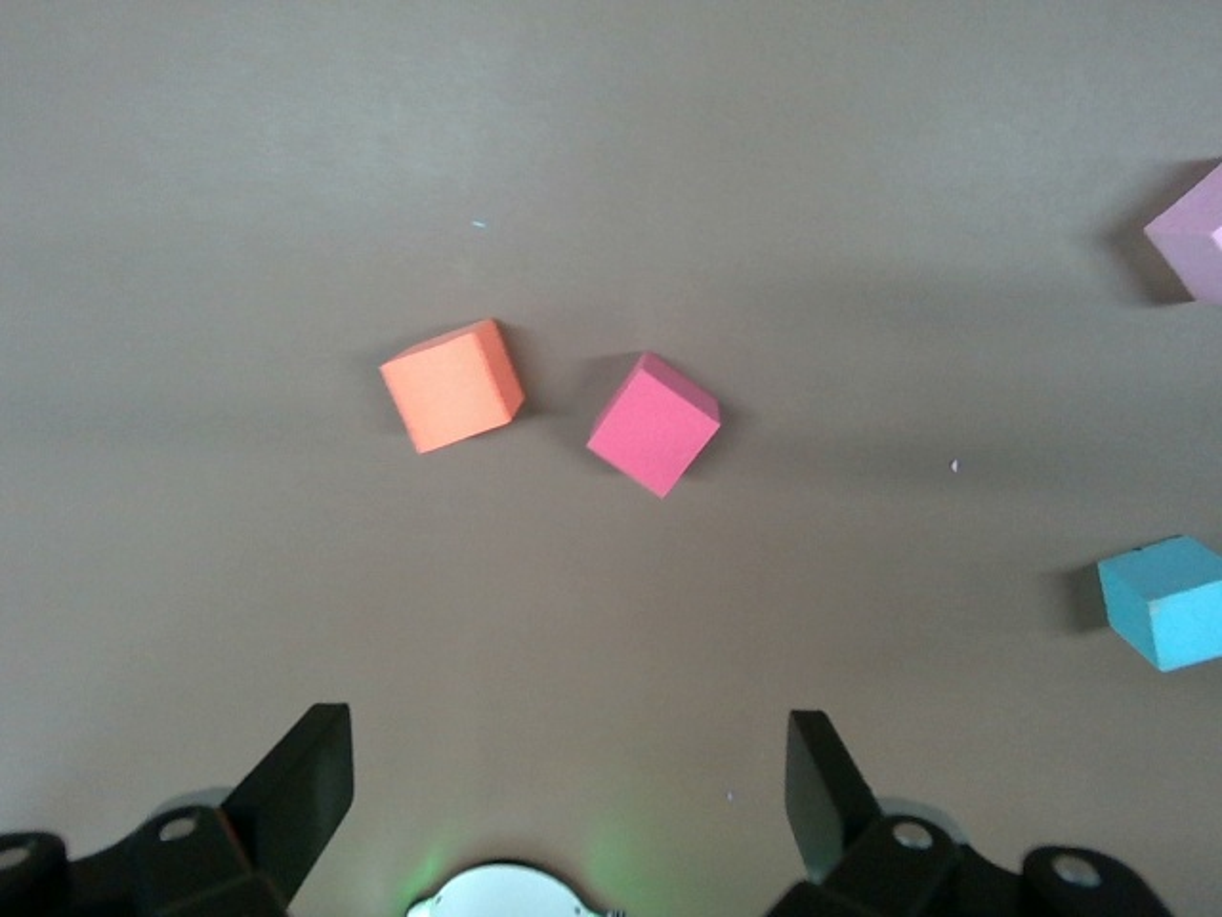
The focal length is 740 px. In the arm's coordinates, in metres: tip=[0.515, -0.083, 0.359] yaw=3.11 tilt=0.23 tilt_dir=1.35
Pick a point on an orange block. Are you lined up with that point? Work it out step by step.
Orange block: pixel (455, 390)
Spot straight below the gripper: (620, 415)
Gap right in the picture ≈ -0.101 m
Gap up in the picture ≈ 0.016 m
Picture right, in the arm's axes = (cos(yaw), sin(yaw)) = (cos(3.11), sin(3.11)) = (-1.000, 0.032)
Picture up, in the arm's axes = (-sin(yaw), cos(yaw)) = (-0.032, -1.000)
Move = gap right × picture right + gap up × picture up = -0.101 × (-1.000, 0.032) + 0.016 × (-0.032, -1.000) = (0.100, -0.019) m
Goal = tip + move = (0.515, -0.083) + (0.100, -0.019) = (0.615, -0.102) m
Distance to move = √(0.100² + (-0.019)²) = 0.102 m
Lined up (within 0.02 m)? 0.102 ≥ 0.02, so no
